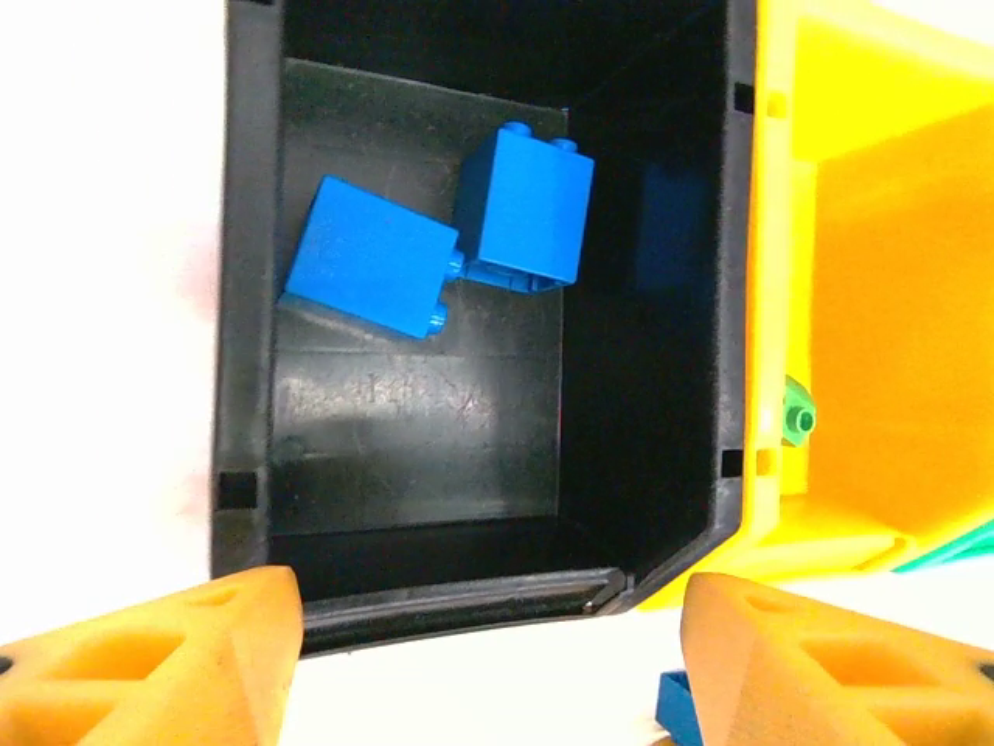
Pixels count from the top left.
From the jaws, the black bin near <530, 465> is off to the right as seen in the photo.
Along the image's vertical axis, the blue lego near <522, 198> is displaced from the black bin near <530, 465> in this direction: up.
